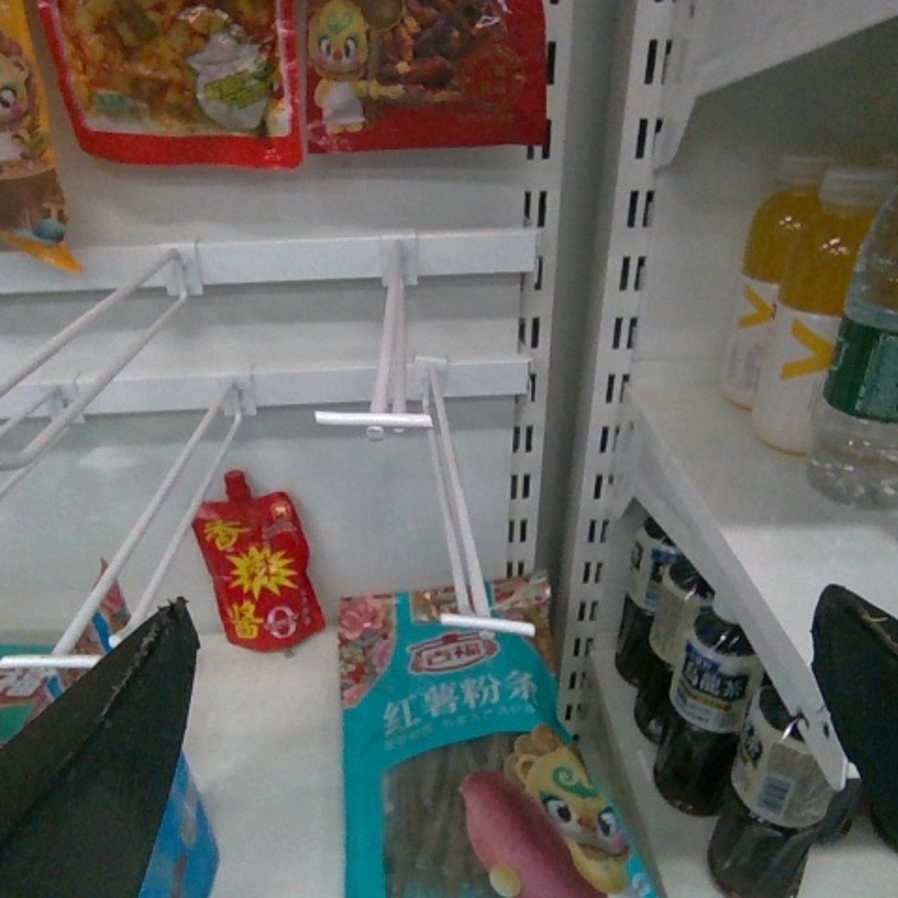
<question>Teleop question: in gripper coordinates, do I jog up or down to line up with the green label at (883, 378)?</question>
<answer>Move down.</answer>
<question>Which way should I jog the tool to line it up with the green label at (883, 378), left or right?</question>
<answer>right</answer>
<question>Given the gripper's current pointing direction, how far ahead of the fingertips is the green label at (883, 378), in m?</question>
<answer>The green label at (883, 378): 0.307 m.</answer>
